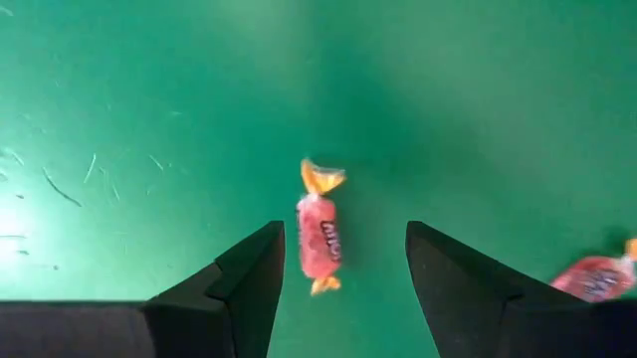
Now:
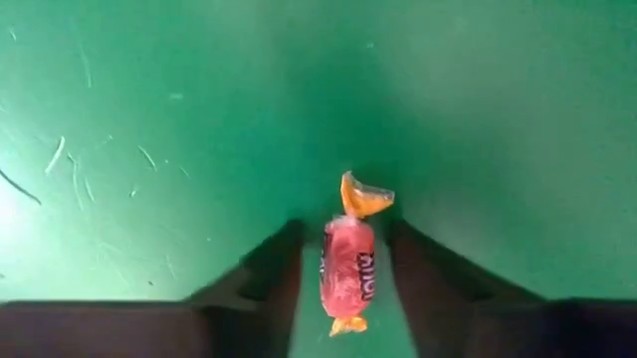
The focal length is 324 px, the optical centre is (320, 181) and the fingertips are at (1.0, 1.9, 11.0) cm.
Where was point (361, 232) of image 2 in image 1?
[322, 205]
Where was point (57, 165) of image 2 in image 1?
[91, 176]
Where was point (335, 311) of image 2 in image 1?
[311, 273]
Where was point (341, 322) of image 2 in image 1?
[319, 283]
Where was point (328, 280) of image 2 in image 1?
[303, 248]
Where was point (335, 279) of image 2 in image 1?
[307, 246]
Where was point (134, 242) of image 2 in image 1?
[154, 233]
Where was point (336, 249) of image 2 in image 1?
[304, 221]
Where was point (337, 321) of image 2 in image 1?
[316, 282]
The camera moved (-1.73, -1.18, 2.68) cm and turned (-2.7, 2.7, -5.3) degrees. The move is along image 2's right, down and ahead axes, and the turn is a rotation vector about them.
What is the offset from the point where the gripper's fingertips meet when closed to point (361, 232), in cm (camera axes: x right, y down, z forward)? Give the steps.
In image 1: (322, 205)
Lens distortion: small
Without the rotation = (322, 205) rotated by (2.7, -2.7, 5.3) degrees = (305, 189)
Disparity in x = 305 − 361 = -56 px
Pixels from centre = 305 − 320 = -15 px
Depth = (focal length × move right − pixels from centre × move ahead) / disparity = (324 × (-1.73) − (-15) × 2.68) / (-56) = (-560.52 − (-40.2)) / (-56) = -520.32 / (-56) = 9.3 cm
Right of the camera = (x − centre x) × depth / focal length = (361 − 320) × 9.3 / 324 = 1.2 cm
Down from the camera = (y − centre y) × depth / focal length = (232 − 181) × 9.3 / 324 = 1.5 cm
From the fingertips = (right, down, depth) − fingertips = (1.2, 1.5, 9.3) − (1.0, 1.9, 11.0) = (0.2, -0.4, -1.7) cm
Between the fingers? yes
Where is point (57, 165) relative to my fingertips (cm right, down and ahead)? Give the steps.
In image 1: (91, 176)
Lens distortion: small
Without the rotation = (91, 176) rotated by (2.7, -2.7, 5.3) degrees = (69, 138)
Disparity in y = 138 − 165 = -27 px
Pixels from centre = 138 − 181 = -43 px
Depth = (focal length × move down − pixels from centre × move ahead) / disparity = (324 × (-1.18) − (-43) × 2.68) / (-27) = (-382.32 − (-115.24)) / (-27) = -267.08 / (-27) = 9.9 cm
Right of the camera ≈ -8.2 cm
Down from the camera ≈ -0.5 cm
From the fingertips = (right, down, depth) − fingertips = (-8.2, -0.5, 9.9) − (1.0, 1.9, 11.0) = (-9.2, -2.4, -1.1) cm
Between the fingers? no
